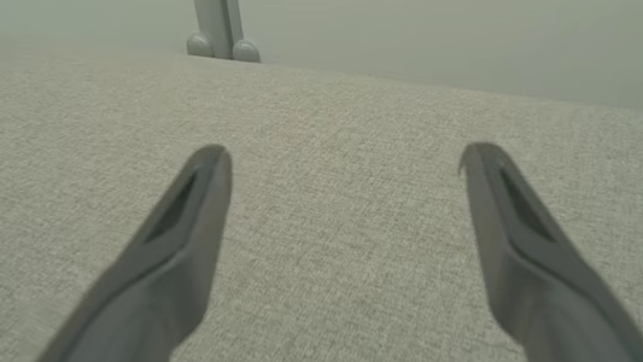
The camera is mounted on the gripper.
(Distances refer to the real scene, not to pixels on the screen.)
<question>Distance, pixel (570, 361) to pixel (299, 290)?</question>
<answer>My estimate is 13.3 centimeters.</answer>
<question>I want to know how far pixel (197, 204) is from pixel (515, 205).</question>
<answer>Around 4.9 centimeters.</answer>
<question>Pixel (515, 205) is it farther from camera than pixel (570, 361)?</question>
<answer>yes</answer>
<question>From the camera's point of view, how much farther is pixel (299, 290) than pixel (503, 261)?</question>
<answer>By about 11.4 centimeters.</answer>
<question>I'd like the distance from the camera to pixel (175, 252).</question>
<answer>8.2 centimeters or so.</answer>
<question>How far does pixel (197, 204) lie from the point of view of this shot?</question>
<answer>It's about 9.1 centimeters away.</answer>
<question>Where along the depth axis is pixel (553, 50), counting from the camera?</question>
<answer>The camera is 55.2 centimeters from pixel (553, 50).</answer>
<question>how far is it pixel (553, 50) to pixel (503, 261)</question>
<answer>Roughly 52.4 centimeters in a straight line.</answer>
